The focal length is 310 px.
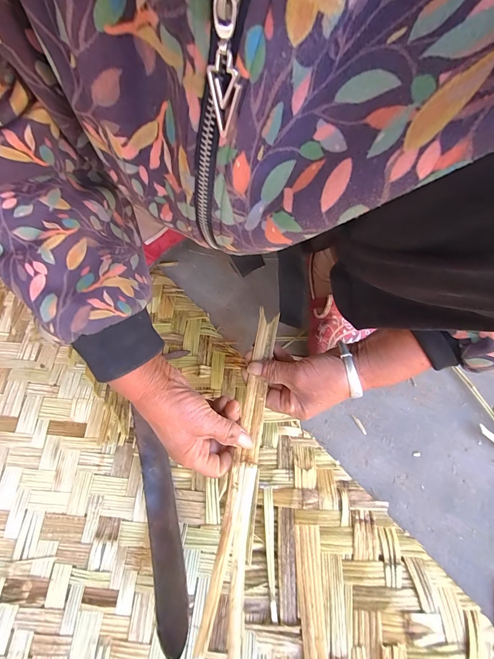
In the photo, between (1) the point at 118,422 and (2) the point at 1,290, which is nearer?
(1) the point at 118,422

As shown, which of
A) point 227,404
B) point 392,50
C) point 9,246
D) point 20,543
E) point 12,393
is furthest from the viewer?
point 12,393

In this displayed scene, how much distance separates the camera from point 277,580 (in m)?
0.33

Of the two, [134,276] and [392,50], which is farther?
[134,276]

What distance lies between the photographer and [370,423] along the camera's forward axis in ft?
1.34

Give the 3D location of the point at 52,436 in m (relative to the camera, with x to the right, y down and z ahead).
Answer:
(-0.265, 0.147, 0.411)

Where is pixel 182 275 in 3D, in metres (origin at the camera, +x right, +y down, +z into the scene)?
(-0.106, -0.083, 0.512)

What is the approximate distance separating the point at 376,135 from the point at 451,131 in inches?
0.96

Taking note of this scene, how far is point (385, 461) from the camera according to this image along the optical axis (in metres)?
0.39

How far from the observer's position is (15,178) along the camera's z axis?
21.8 centimetres

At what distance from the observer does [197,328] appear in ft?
1.49

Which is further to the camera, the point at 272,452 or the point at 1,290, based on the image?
the point at 1,290

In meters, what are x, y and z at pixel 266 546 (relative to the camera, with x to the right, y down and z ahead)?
(0.023, 0.250, 0.340)

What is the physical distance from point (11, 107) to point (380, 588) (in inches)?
19.99

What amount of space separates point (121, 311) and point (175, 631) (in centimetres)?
31.1

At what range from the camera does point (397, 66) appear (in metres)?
0.11

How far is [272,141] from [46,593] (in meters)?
0.49

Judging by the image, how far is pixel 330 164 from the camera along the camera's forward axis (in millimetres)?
125

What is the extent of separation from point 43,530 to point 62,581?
0.06 m

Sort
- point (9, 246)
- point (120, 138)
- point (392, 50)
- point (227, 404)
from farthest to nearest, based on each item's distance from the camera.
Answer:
point (227, 404), point (9, 246), point (120, 138), point (392, 50)

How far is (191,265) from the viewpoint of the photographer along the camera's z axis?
20.32 inches

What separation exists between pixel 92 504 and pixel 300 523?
0.26 metres

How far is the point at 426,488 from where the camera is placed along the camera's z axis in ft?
1.23
